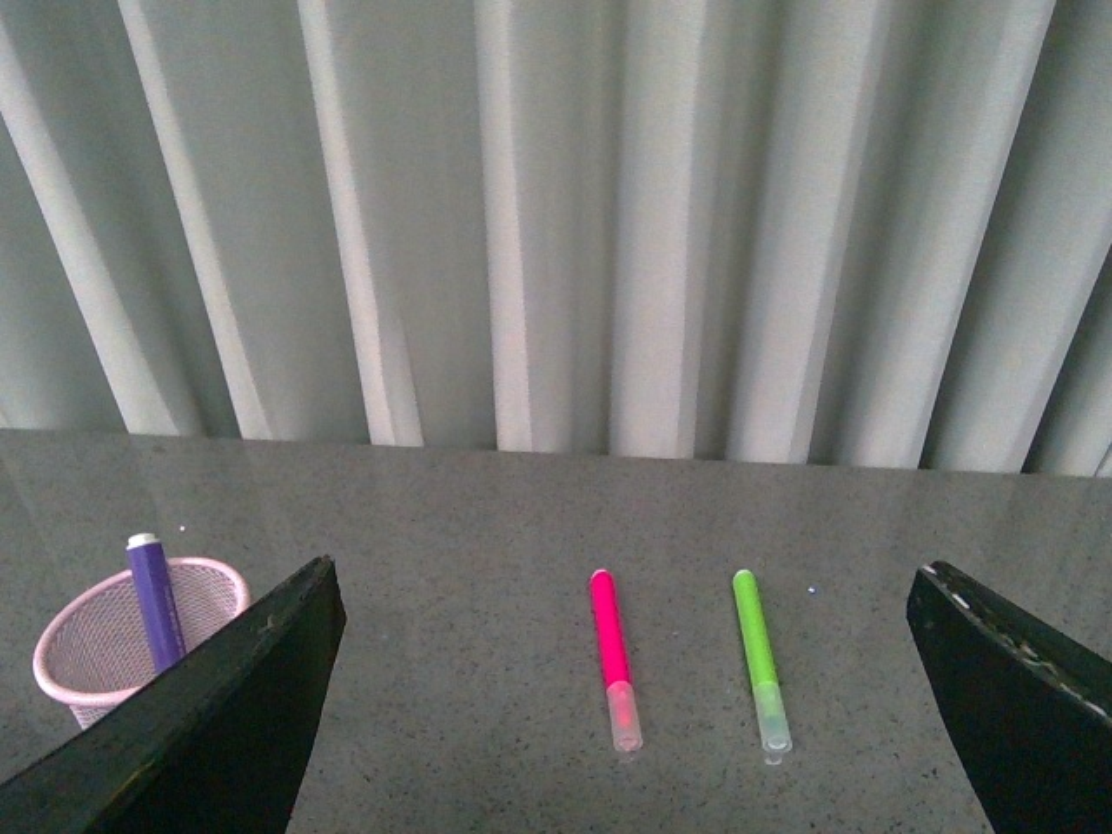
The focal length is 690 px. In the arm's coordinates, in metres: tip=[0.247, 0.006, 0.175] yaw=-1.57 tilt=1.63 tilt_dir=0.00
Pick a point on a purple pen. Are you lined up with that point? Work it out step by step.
Purple pen: at (145, 548)
Going straight down, the gripper lands: below the picture
Error right in the picture ≈ -0.219 m
Error up in the picture ≈ 0.199 m
Picture right, in the arm's axes = (cos(yaw), sin(yaw)) = (cos(-1.57), sin(-1.57)) = (0.001, -1.000)
Picture up, in the arm's axes = (-sin(yaw), cos(yaw)) = (1.000, 0.001)
Move = error right * picture right + error up * picture up = -0.219 * (0.001, -1.000) + 0.199 * (1.000, 0.001) = (0.199, 0.219) m
Target = tip + move = (0.247, 0.006) + (0.199, 0.219) = (0.446, 0.225) m
Length of the move = sqrt(0.199^2 + 0.219^2) = 0.296 m
Lined up (within 0.02 m)? 0.296 >= 0.02, so no
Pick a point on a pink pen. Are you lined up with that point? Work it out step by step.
Pink pen: at (603, 595)
Going straight down, the gripper lands: below the picture
Error right in the picture ≈ 0.016 m
Error up in the picture ≈ 0.285 m
Picture right, in the arm's axes = (cos(yaw), sin(yaw)) = (cos(-1.57), sin(-1.57)) = (0.001, -1.000)
Picture up, in the arm's axes = (-sin(yaw), cos(yaw)) = (1.000, 0.001)
Move = error right * picture right + error up * picture up = 0.016 * (0.001, -1.000) + 0.285 * (1.000, 0.001) = (0.285, -0.016) m
Target = tip + move = (0.247, 0.006) + (0.285, -0.016) = (0.532, -0.010) m
Length of the move = sqrt(0.285^2 + (-0.016)^2) = 0.285 m
Lined up (within 0.02 m)? 0.285 >= 0.02, so no
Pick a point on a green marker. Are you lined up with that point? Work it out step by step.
Green marker: at (758, 652)
Going straight down, the gripper lands: below the picture
Error right in the picture ≈ 0.107 m
Error up in the picture ≈ 0.234 m
Picture right, in the arm's axes = (cos(yaw), sin(yaw)) = (cos(-1.57), sin(-1.57)) = (0.001, -1.000)
Picture up, in the arm's axes = (-sin(yaw), cos(yaw)) = (1.000, 0.001)
Move = error right * picture right + error up * picture up = 0.107 * (0.001, -1.000) + 0.234 * (1.000, 0.001) = (0.234, -0.107) m
Target = tip + move = (0.247, 0.006) + (0.234, -0.107) = (0.481, -0.101) m
Length of the move = sqrt(0.234^2 + (-0.107)^2) = 0.257 m
Lined up (within 0.02 m)? 0.257 >= 0.02, so no
